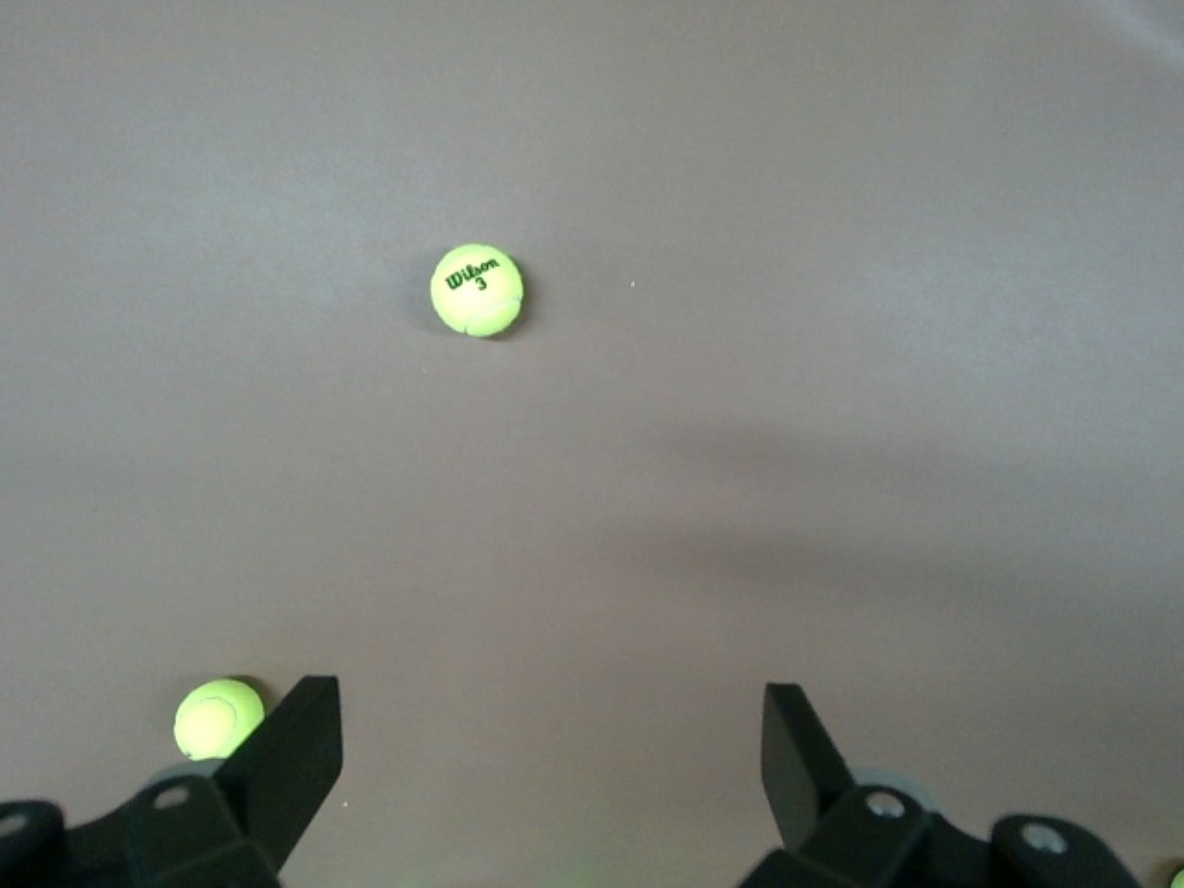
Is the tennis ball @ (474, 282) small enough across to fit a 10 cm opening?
Yes.
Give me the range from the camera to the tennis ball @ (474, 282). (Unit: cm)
51.8
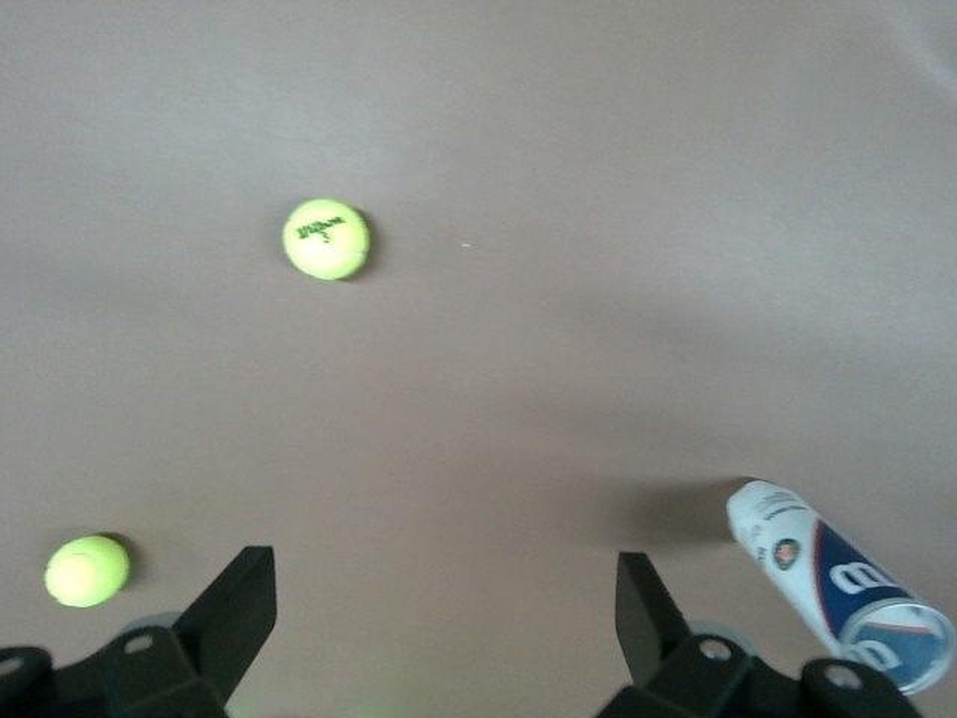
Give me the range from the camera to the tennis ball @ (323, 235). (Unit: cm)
47.8
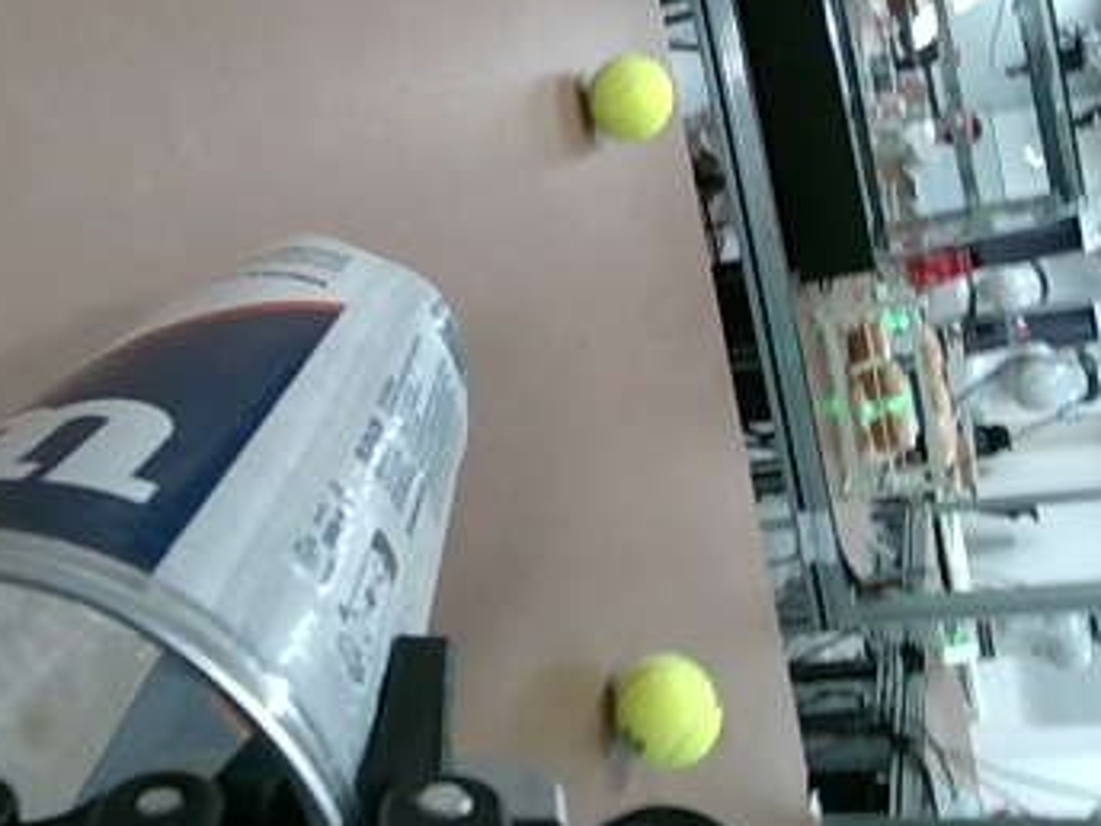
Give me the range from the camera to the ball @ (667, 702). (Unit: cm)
75.6
